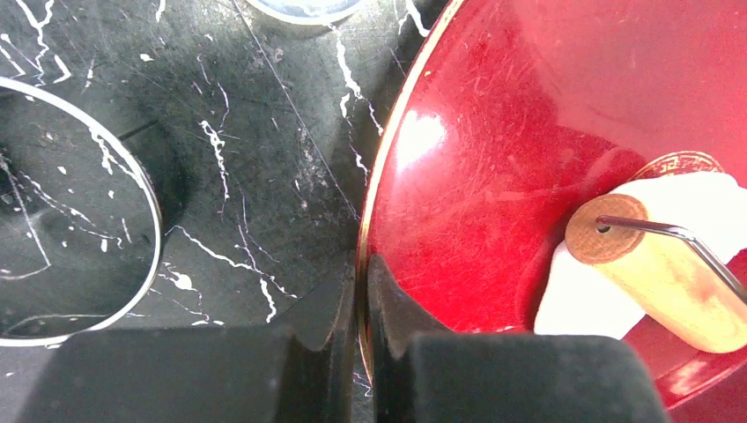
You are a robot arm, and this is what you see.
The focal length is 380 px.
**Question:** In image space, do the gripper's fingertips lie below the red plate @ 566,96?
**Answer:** Yes.

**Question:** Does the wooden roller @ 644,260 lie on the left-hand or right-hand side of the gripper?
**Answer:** Easy: right.

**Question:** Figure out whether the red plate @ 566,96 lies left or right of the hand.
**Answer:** Right, no doubt.

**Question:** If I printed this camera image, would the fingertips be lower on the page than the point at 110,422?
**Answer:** No.

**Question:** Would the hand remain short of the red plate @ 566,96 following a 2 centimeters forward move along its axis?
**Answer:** Yes

